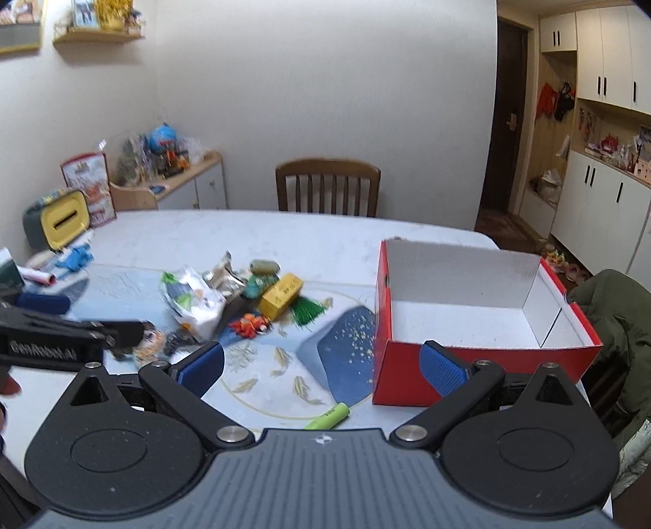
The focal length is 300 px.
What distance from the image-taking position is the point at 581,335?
276 millimetres

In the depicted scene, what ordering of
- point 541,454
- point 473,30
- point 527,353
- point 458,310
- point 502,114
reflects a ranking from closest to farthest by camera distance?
1. point 541,454
2. point 527,353
3. point 458,310
4. point 473,30
5. point 502,114

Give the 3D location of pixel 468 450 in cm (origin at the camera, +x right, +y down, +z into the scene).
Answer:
(2.9, 3.5, 4.7)

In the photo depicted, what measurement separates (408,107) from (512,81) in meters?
2.108

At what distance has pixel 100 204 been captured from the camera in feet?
2.391

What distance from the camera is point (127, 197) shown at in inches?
32.30

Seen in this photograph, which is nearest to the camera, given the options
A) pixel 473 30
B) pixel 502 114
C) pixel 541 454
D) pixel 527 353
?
pixel 541 454

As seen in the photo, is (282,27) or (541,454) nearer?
(541,454)

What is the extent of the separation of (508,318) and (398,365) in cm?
28.4

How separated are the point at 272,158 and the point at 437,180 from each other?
0.775 metres

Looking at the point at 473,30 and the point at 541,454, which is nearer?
the point at 541,454

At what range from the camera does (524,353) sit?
9.73 inches

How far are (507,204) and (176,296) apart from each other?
10.984ft

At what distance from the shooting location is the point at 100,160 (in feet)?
2.207

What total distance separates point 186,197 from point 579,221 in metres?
2.578

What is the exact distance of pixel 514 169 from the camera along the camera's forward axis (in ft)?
8.484

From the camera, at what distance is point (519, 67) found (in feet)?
6.595

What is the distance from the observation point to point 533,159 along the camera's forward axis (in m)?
2.339

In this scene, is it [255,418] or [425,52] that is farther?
[425,52]

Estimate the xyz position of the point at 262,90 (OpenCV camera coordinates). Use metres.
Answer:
(-0.269, -0.804, 1.158)

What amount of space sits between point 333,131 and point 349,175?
22.4 cm

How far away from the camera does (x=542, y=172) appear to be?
2296mm

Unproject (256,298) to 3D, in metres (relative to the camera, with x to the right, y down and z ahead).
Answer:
(-0.108, 0.043, 0.483)
